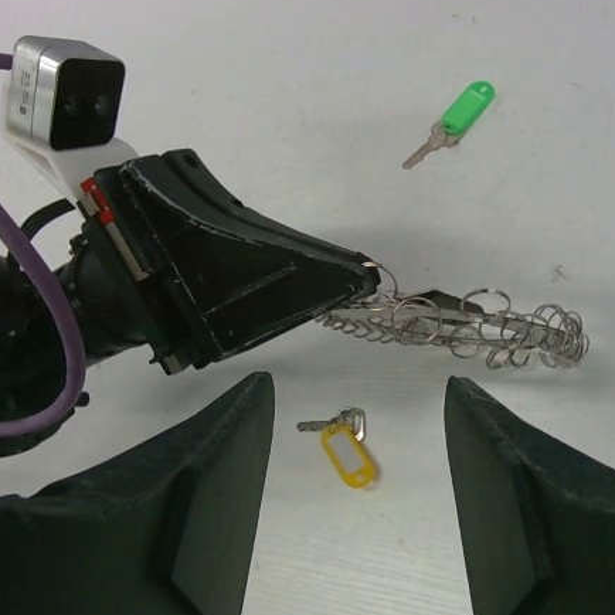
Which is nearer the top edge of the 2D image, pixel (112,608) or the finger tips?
The finger tips are closer to the top edge than pixel (112,608).
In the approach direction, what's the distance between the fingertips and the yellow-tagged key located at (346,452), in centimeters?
9 cm from the fingertips.
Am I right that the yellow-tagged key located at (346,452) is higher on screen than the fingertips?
No.
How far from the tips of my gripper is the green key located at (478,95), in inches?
Something like 13 in.
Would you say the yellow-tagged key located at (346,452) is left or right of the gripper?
Left, judging by the image.
